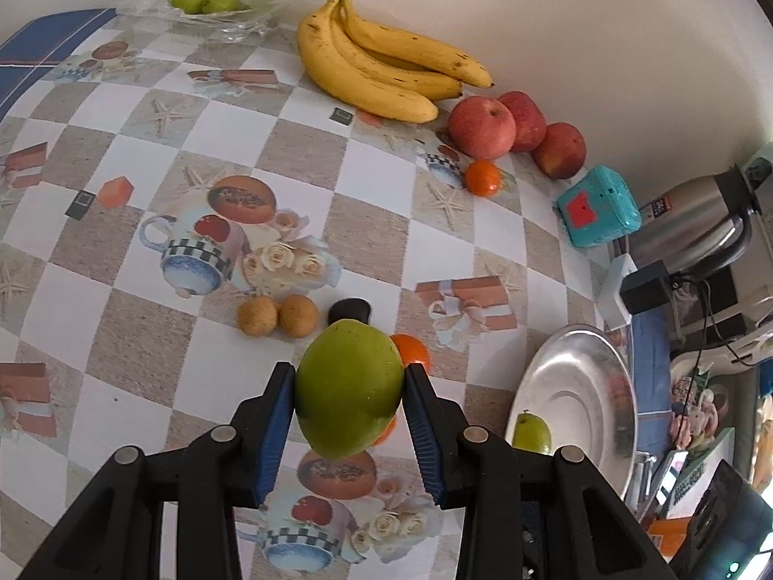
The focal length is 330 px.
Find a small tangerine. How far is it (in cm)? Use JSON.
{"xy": [483, 178], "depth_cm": 27.9}
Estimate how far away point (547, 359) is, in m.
0.26
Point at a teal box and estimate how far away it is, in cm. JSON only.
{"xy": [597, 213], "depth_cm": 29.3}
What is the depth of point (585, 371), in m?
0.28
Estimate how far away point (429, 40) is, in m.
0.28
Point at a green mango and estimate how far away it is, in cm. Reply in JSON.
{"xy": [348, 390], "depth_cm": 10.1}
